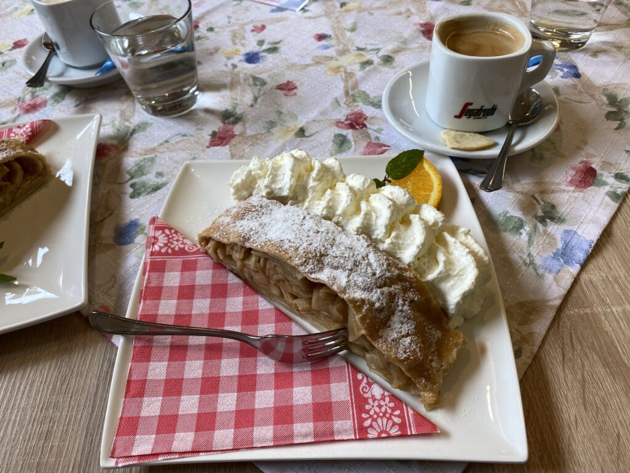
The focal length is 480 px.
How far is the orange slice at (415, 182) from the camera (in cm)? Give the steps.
Endpoints: (398, 180), (436, 208)
True span: about 3.5 cm
Span in the image = sqrt((436 - 398)^2 + (208 - 180)^2) = 47 px
Depth = focal length * true span / span in the image = 480 * 3.5 / 47 = 35.7 cm
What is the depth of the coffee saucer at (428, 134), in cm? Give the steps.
Endpoints: (382, 96), (557, 126)
True span: about 15.3 cm
Span in the image = sqrt((557 - 382)^2 + (126 - 96)^2) = 178 px
Depth = focal length * true span / span in the image = 480 * 15.3 / 178 = 41.3 cm
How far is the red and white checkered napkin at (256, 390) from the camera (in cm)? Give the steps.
Endpoints: (153, 219), (438, 431)
True span: about 20.0 cm
Span in the image = sqrt((438 - 153)^2 + (431 - 219)^2) = 355 px
Depth = focal length * true span / span in the image = 480 * 20.0 / 355 = 27.0 cm
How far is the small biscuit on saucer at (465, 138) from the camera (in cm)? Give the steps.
Endpoints: (441, 136), (495, 143)
True span: about 4.4 cm
Span in the image = sqrt((495 - 441)^2 + (143 - 136)^2) = 54 px
Depth = focal length * true span / span in the image = 480 * 4.4 / 54 = 39.1 cm
